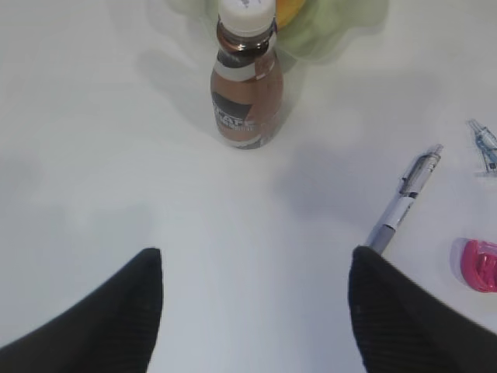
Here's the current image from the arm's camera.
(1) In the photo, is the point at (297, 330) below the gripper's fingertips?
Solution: Yes.
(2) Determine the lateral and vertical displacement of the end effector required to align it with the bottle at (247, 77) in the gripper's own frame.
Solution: The gripper should go 0.4 cm left and 4.1 cm up.
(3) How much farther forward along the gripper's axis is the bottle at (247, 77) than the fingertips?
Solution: 16.1 cm in the pointing direction.
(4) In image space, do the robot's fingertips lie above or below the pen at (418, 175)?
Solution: In the photo, the robot's fingertips are below the pen at (418, 175).
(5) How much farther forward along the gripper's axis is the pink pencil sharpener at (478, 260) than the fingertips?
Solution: 16.6 cm in the pointing direction.
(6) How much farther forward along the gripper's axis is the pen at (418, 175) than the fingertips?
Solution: 22.0 cm in the pointing direction.
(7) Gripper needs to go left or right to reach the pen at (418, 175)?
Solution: Pretty sure it's right.
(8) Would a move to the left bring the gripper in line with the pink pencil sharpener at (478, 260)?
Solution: No
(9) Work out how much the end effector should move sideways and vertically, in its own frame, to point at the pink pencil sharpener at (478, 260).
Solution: Move 18.3 cm right and 10.5 cm down.
